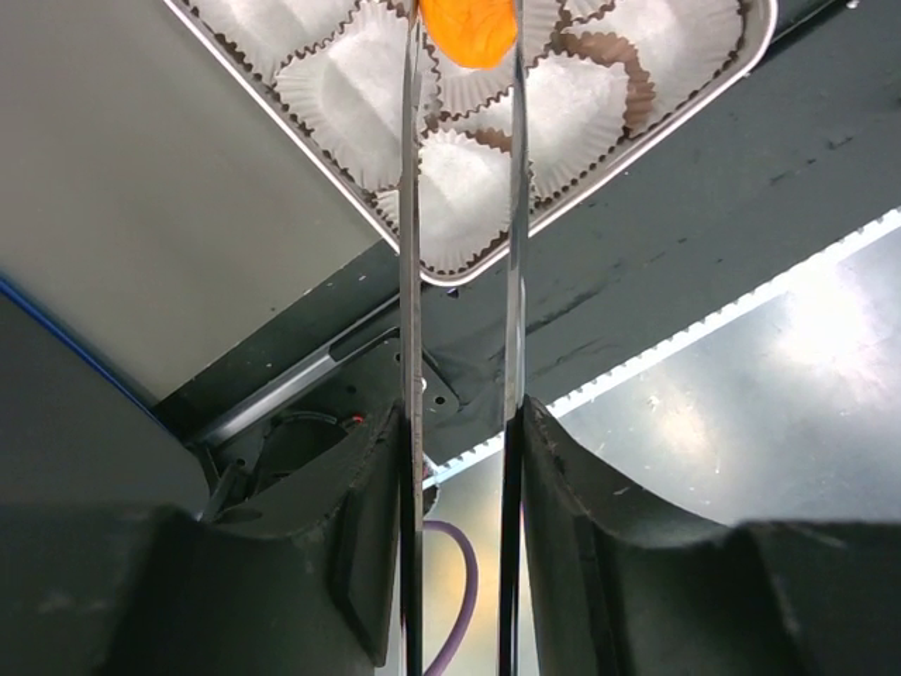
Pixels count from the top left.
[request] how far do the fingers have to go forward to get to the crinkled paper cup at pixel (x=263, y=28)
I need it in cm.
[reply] about 17.7 cm
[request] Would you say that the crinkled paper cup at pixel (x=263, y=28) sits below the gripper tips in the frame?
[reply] no
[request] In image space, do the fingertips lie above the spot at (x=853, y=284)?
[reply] no
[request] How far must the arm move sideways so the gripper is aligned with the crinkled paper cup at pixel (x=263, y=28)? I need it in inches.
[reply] left 3.5 in
